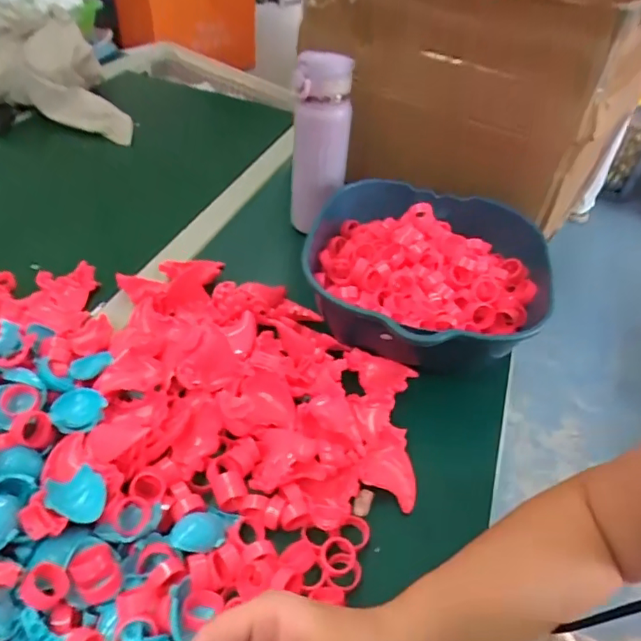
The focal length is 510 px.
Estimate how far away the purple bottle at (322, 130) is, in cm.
63.0
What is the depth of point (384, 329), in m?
0.519
